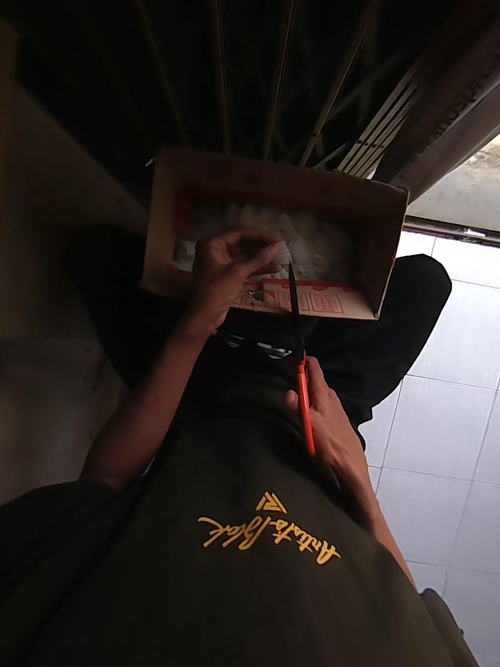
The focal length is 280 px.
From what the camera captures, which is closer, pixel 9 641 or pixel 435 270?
pixel 9 641

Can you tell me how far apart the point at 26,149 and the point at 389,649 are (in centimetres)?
61.7

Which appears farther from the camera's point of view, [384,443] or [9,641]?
[384,443]

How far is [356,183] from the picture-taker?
351 mm

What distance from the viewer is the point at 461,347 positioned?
3.668ft

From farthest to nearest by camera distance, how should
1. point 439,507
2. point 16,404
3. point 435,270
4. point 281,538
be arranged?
1. point 439,507
2. point 435,270
3. point 16,404
4. point 281,538

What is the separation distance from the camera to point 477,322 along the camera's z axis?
1.11 meters

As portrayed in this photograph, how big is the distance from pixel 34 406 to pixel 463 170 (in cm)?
145.8

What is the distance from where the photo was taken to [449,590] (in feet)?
3.73

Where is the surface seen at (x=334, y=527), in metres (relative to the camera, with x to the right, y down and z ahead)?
(0.078, 0.178, 0.255)

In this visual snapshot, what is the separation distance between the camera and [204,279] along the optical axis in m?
0.30

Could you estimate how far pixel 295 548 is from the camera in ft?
0.67

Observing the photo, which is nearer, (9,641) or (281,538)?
(9,641)

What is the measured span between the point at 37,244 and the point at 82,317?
8.42 inches

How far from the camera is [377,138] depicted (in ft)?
1.88

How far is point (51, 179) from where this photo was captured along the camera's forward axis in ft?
1.42

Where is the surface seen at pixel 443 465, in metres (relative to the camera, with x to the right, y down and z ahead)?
(0.820, 0.560, 1.176)

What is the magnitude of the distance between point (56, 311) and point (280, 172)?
0.46m

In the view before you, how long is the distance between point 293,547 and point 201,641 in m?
0.08

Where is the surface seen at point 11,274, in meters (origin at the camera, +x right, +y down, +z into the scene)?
(-0.322, -0.080, 0.374)

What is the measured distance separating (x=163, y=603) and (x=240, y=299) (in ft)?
0.96

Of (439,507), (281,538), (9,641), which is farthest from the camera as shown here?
(439,507)

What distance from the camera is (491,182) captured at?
1.04m
